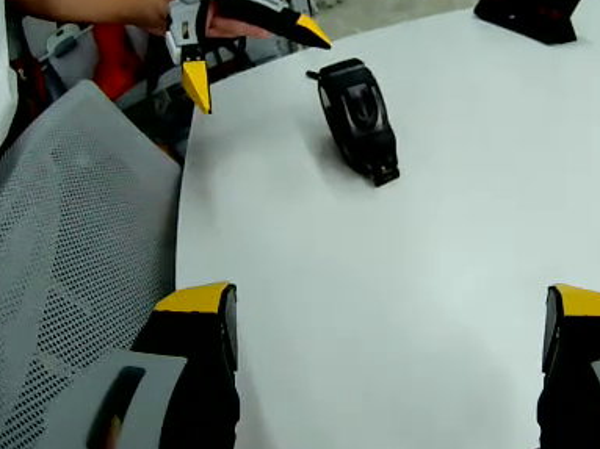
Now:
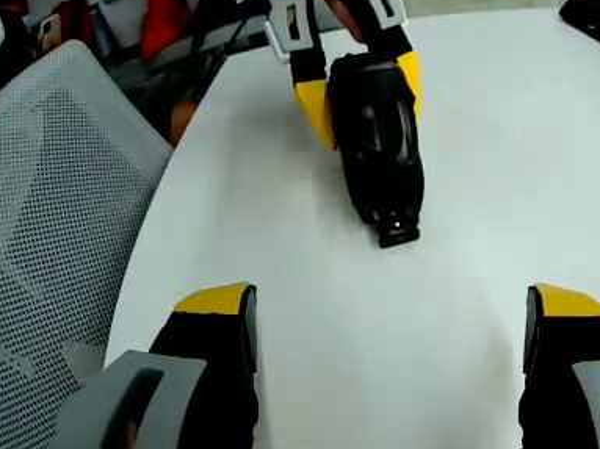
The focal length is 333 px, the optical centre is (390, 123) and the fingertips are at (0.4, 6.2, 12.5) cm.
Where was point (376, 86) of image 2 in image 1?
[355, 78]
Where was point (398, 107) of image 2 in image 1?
[372, 90]
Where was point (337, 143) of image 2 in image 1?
[332, 124]
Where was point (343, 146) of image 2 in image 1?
[335, 127]
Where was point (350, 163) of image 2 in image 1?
[342, 137]
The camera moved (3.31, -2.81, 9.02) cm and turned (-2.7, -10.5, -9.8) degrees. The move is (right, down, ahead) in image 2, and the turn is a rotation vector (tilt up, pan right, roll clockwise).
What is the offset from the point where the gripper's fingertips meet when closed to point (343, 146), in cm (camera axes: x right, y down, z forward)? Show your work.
In image 1: (335, 127)
Lens distortion: small
Without the rotation = (335, 127) rotated by (2.7, 10.5, 9.8) degrees = (398, 107)
Parallax in x = 398 - 343 = 55 px
Pixels from centre = 398 - 390 = 8 px
Depth = (focal length × move right - pixels from centre × move ahead) / parallax = (333 × 3.31 - 8 × 9.02) / 55 = (1102.23 - 72.16) / 55 = 1030.07 / 55 = 18.7 cm
Right of the camera = (x - centre x) × depth / focal length = (343 - 390) × 18.7 / 333 = -2.6 cm
Down from the camera = (y - centre y) × depth / focal length = (146 - 123) × 18.7 / 333 = 1.3 cm
Offset = (right, down, depth) - fingertips = (-2.6, 1.3, 18.7) - (0.4, 6.2, 12.5) = (-3.0, -4.9, 6.2) cm
Between the fingers? no
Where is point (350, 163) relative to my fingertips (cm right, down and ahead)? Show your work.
In image 1: (342, 137)
Lens distortion: small
Without the rotation = (342, 137) rotated by (2.7, 10.5, 9.8) degrees = (403, 118)
Parallax in x = 403 - 350 = 53 px
Pixels from centre = 403 - 390 = 13 px
Depth = (focal length × move right - pixels from centre × move ahead) / parallax = (333 × 3.31 - 13 × 9.02) / 53 = (1102.23 - 117.26) / 53 = 984.97 / 53 = 18.6 cm
Right of the camera = (x - centre x) × depth / focal length = (350 - 390) × 18.6 / 333 = -2.2 cm
Down from the camera = (y - centre y) × depth / focal length = (163 - 123) × 18.6 / 333 = 2.2 cm
Offset = (right, down, depth) - fingertips = (-2.2, 2.2, 18.6) - (0.4, 6.2, 12.5) = (-2.6, -4.0, 6.1) cm
Between the fingers? no
